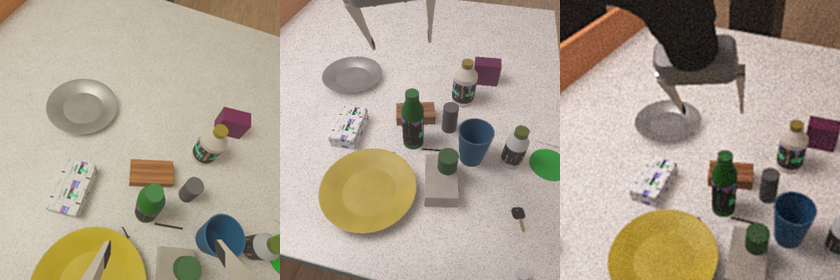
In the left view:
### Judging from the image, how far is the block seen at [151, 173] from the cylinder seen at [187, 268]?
20.3 cm

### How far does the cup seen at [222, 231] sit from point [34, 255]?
37.7 cm

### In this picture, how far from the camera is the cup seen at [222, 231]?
45.1 cm

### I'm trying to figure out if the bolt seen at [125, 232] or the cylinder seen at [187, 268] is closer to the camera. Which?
the cylinder

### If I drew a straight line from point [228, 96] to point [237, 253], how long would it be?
45.8 cm

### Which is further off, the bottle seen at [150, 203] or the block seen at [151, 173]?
the block

